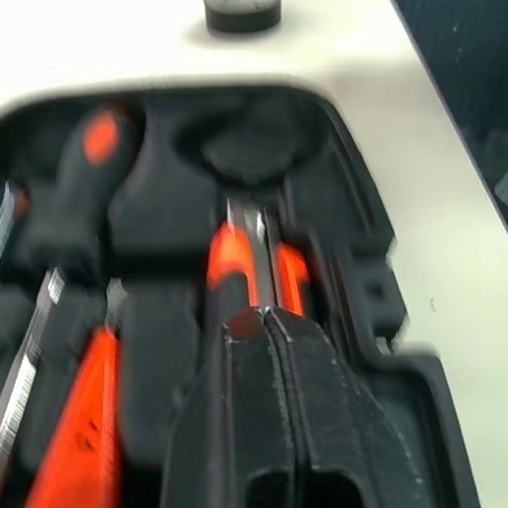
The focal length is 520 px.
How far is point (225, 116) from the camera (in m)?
0.21
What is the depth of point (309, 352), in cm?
7.3
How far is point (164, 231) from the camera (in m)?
0.16
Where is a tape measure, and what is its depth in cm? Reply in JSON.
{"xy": [235, 8], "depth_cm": 30.9}
